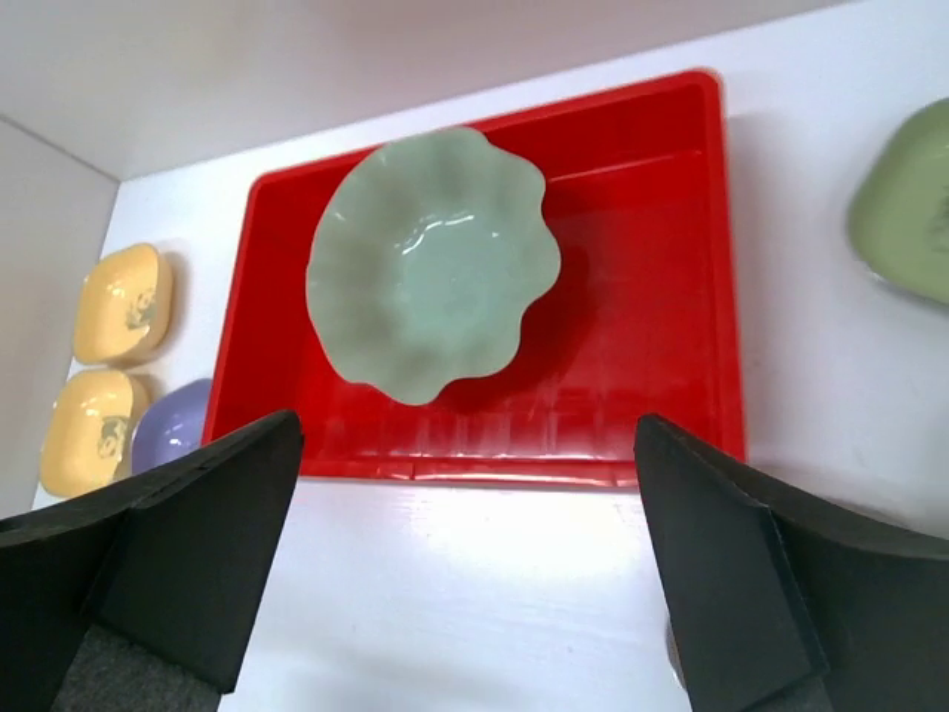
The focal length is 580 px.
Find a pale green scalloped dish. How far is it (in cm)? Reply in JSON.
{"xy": [433, 264], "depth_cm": 51.1}
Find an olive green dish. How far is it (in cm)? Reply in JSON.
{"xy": [906, 208], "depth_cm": 39.1}
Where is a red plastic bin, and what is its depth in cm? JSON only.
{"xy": [638, 266], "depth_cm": 46.1}
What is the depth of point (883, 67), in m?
0.428
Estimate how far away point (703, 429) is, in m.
0.406
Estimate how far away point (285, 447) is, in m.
0.138
